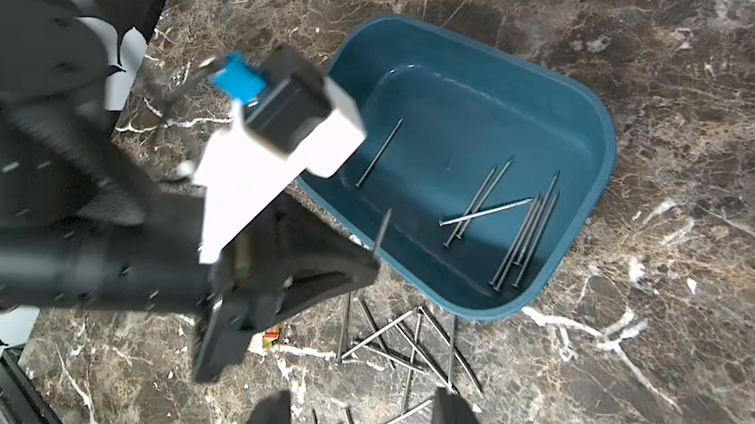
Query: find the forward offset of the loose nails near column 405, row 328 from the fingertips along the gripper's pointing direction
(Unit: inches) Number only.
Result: 8.3
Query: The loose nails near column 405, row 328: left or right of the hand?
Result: right
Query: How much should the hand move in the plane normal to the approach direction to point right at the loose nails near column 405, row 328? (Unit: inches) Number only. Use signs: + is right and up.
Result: (1.6, -7.7)
